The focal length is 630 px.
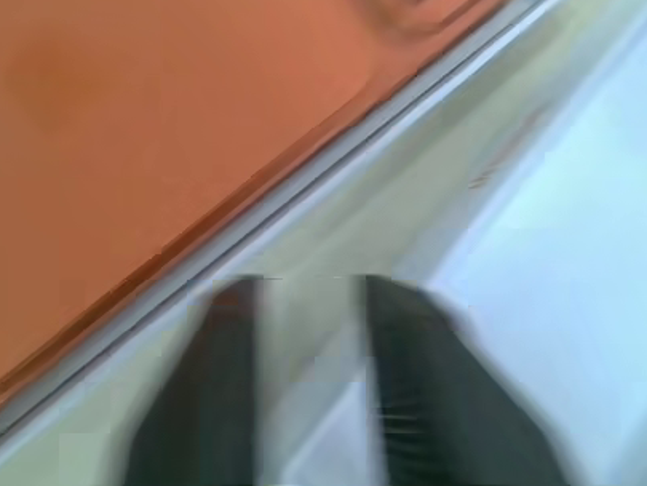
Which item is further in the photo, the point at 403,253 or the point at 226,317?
the point at 403,253

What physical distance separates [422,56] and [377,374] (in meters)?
0.095

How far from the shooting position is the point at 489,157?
7.04 inches

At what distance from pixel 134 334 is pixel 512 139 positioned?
4.61 inches

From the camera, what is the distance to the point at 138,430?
67 millimetres

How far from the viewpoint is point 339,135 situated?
14.2 centimetres

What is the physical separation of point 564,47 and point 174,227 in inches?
5.12

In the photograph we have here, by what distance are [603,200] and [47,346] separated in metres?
0.158

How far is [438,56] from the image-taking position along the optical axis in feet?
0.501

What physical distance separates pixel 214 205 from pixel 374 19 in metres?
0.057

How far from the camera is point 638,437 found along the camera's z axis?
0.191m

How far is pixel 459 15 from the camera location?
156 mm

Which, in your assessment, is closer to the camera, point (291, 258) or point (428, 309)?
point (428, 309)

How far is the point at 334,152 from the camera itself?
142 millimetres

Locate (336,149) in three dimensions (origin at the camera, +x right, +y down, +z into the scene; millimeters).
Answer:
(3, -21, 142)

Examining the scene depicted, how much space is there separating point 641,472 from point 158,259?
154 millimetres

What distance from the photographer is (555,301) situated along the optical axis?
0.182 m

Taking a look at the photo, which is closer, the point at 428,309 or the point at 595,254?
the point at 428,309

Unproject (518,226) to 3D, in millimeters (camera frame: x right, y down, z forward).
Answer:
(53, -5, 180)

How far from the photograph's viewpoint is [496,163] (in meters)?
0.179

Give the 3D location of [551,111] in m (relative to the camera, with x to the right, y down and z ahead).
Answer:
(0.065, -0.037, 0.187)
